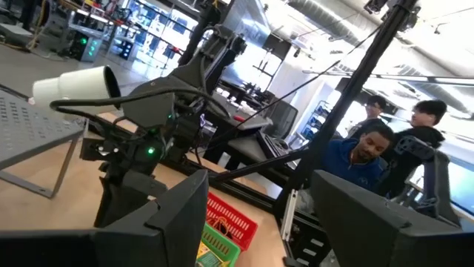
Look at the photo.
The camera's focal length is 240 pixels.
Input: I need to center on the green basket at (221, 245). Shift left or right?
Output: Hmm, left.
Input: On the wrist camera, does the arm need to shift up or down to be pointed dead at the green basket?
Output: Shift down, then it points at the green basket.
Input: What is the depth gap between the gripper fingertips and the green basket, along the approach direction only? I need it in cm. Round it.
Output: Estimated 25 centimetres.
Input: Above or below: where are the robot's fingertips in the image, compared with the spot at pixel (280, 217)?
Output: The robot's fingertips appear above the spot at pixel (280, 217) in the image.
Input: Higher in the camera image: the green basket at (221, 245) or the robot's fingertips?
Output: The robot's fingertips are higher in the camera image.
